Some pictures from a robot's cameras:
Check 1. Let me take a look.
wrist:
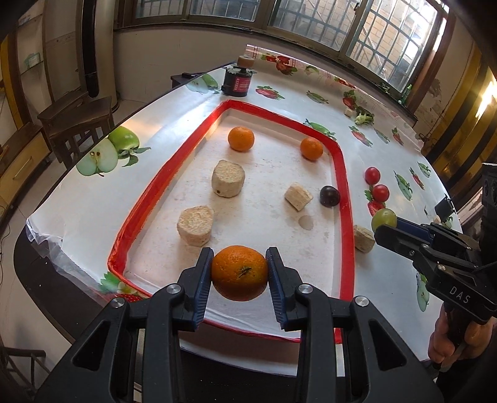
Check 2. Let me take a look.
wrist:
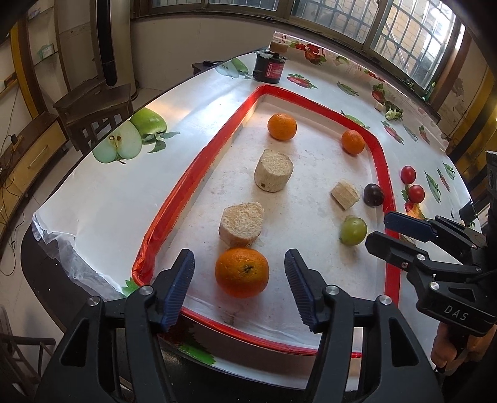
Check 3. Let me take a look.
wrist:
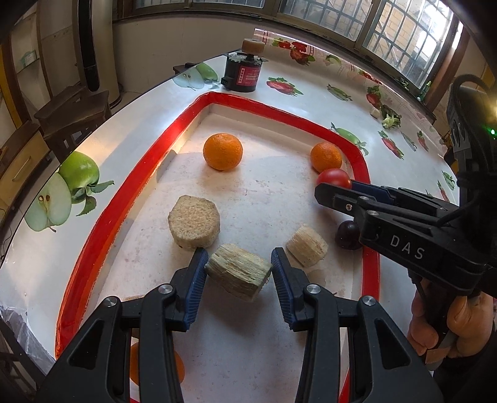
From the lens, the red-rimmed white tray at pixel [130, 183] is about 12.5 centimetres away.
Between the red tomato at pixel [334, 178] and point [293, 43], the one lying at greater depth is point [293, 43].
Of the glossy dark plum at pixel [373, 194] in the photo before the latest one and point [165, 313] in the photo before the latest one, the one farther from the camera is the glossy dark plum at pixel [373, 194] in the photo before the latest one.
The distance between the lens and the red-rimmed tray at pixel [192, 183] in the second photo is 14.8 centimetres.
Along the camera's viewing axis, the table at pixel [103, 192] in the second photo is 14.5 centimetres out.
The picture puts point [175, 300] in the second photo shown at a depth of 7.8 centimetres.
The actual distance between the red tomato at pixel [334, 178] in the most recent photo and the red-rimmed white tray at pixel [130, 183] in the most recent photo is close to 16.4 centimetres.
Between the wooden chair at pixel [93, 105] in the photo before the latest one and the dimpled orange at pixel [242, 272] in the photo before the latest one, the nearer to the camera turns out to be the dimpled orange.
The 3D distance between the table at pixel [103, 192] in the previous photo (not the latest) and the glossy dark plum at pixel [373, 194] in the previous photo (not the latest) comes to 28.2 centimetres.
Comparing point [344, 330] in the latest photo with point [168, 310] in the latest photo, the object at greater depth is point [344, 330] in the latest photo.
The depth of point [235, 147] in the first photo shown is 24.4 centimetres.
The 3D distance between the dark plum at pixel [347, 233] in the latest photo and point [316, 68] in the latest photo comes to 52.4 centimetres.
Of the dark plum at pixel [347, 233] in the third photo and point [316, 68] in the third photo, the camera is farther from point [316, 68] in the third photo.
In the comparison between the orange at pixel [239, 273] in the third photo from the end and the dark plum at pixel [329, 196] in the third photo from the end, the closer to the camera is the orange.
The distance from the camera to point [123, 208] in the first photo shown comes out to 17.0 centimetres.
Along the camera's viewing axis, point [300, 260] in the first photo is 18.0 centimetres out.
